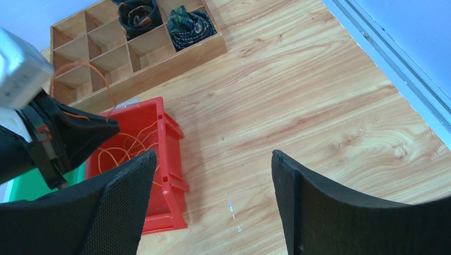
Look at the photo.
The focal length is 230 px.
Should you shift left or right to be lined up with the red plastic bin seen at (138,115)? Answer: left
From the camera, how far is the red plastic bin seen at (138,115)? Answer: 0.35 meters
